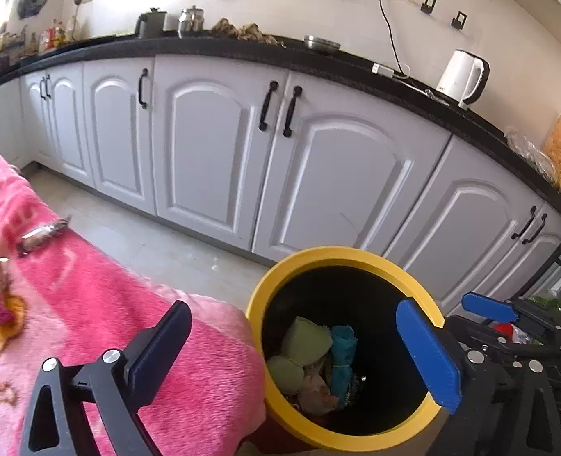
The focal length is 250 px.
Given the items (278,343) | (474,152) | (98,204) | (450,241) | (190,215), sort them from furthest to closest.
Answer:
(98,204)
(190,215)
(450,241)
(474,152)
(278,343)

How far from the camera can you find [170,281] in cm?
83.0

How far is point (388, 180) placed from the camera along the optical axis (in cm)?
57.0

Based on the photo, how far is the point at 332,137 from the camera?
55.1 centimetres

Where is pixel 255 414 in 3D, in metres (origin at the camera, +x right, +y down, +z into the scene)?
(-0.021, 0.147, 0.160)

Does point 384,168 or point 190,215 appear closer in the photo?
point 384,168

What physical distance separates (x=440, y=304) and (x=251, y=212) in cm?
75.1

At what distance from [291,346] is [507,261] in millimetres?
748

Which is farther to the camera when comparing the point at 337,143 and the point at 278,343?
the point at 337,143

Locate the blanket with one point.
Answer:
(98,295)

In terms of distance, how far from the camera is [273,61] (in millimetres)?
467

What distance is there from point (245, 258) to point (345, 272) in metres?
0.625

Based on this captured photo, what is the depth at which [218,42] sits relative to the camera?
0.456 metres

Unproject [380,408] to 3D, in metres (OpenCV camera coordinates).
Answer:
(0.148, 0.272, 0.286)

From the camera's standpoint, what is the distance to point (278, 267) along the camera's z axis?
0.306 metres

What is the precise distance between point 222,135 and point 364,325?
22.02 inches

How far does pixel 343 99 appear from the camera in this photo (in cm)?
48.9

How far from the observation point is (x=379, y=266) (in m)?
0.348
